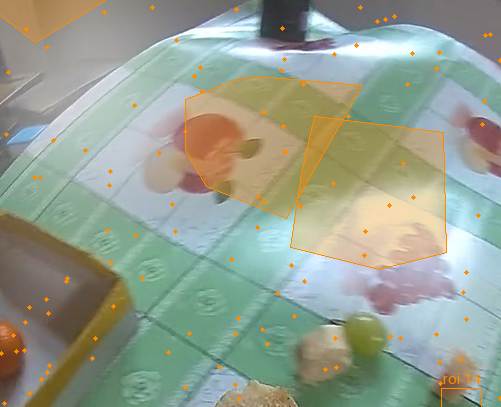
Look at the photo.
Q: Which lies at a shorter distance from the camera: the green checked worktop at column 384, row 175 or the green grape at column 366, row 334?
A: green grape
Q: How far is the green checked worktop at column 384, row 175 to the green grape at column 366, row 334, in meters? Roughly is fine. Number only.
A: 0.17
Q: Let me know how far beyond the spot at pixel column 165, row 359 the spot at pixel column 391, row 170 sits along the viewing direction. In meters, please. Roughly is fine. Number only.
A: 0.12
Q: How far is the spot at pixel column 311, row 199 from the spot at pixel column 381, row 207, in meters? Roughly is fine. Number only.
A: 0.06
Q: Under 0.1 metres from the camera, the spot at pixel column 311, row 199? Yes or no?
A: No
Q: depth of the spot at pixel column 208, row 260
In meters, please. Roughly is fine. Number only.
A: 0.29
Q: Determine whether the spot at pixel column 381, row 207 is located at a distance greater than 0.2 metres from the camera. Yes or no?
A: Yes
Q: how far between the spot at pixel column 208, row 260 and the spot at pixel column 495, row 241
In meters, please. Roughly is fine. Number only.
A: 0.22
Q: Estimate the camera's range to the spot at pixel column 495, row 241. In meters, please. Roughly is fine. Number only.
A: 0.30
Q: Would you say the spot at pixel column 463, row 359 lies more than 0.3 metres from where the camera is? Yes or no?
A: No
